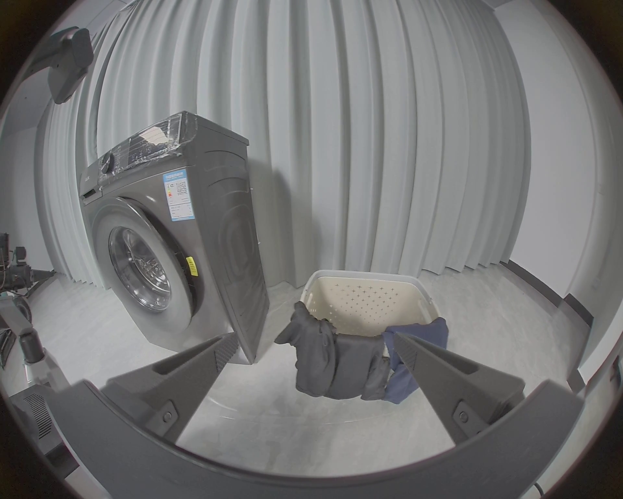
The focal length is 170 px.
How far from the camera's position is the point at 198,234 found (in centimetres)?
33.8

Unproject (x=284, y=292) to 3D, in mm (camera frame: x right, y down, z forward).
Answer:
(-168, 263, 1023)

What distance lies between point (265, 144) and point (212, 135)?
1.540ft

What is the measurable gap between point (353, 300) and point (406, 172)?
0.707m

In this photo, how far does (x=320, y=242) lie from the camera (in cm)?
98.8

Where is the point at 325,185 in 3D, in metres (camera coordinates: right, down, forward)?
(0.068, -0.329, 0.835)

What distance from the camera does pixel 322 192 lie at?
863mm

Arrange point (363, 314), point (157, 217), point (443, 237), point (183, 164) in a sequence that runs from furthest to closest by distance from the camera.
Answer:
point (443, 237) → point (363, 314) → point (157, 217) → point (183, 164)

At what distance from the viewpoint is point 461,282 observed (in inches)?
39.05

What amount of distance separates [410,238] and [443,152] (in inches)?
22.16

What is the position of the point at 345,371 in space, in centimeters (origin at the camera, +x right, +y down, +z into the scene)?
(8.4, 30.4, 36.2)

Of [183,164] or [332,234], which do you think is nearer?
[183,164]

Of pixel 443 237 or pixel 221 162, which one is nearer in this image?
pixel 221 162

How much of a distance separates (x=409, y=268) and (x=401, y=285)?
622 millimetres

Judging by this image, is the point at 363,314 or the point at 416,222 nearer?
the point at 363,314

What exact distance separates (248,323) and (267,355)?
7.36 inches

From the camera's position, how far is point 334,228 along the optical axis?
2.932 feet

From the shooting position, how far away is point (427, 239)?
0.937m

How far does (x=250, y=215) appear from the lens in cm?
66.2

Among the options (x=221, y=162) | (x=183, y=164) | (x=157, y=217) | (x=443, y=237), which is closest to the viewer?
(x=183, y=164)

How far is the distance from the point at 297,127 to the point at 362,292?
0.777 m

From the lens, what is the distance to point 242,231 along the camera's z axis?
0.575 m

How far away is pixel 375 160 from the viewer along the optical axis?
751 mm
